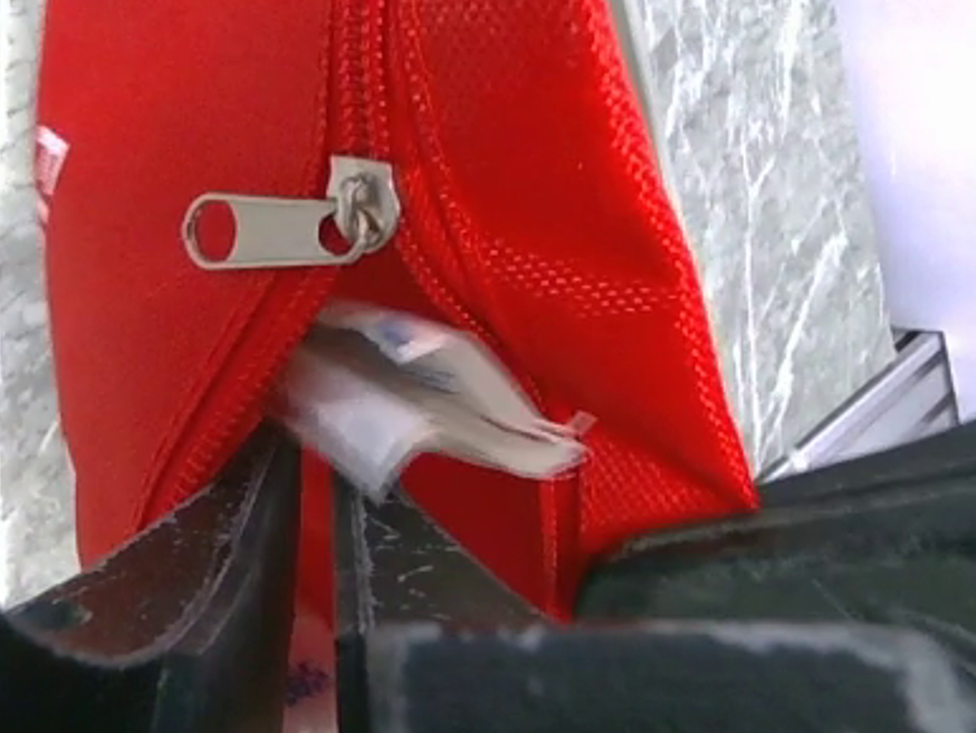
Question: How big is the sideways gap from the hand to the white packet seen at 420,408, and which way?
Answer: 14 mm to the right.

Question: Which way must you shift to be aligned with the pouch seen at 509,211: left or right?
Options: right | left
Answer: right

